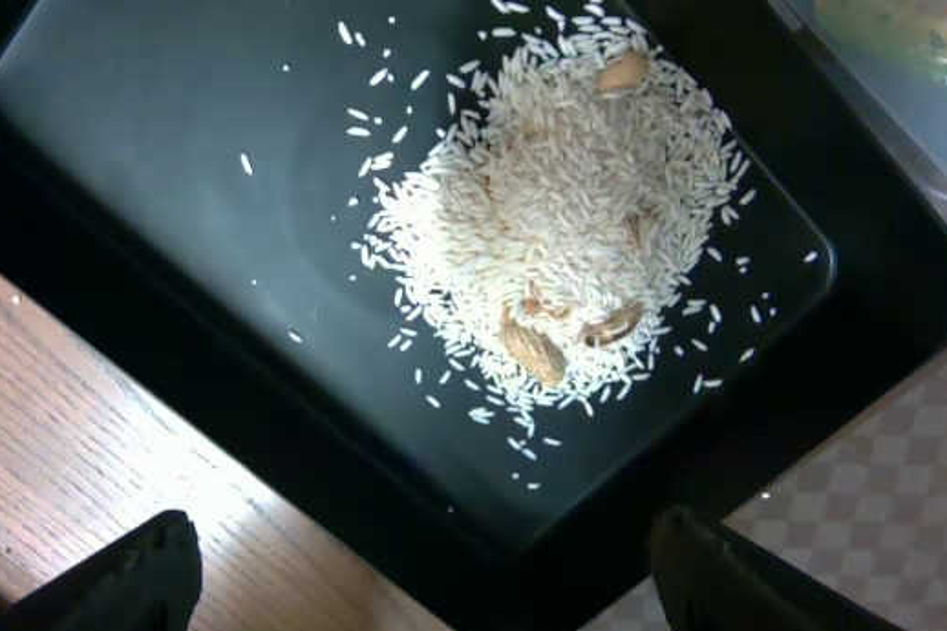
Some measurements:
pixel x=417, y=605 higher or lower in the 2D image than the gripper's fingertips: lower
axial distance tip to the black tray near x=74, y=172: 125 millimeters
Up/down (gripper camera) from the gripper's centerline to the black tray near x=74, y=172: up
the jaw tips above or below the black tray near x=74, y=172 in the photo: below
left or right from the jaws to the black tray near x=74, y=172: left
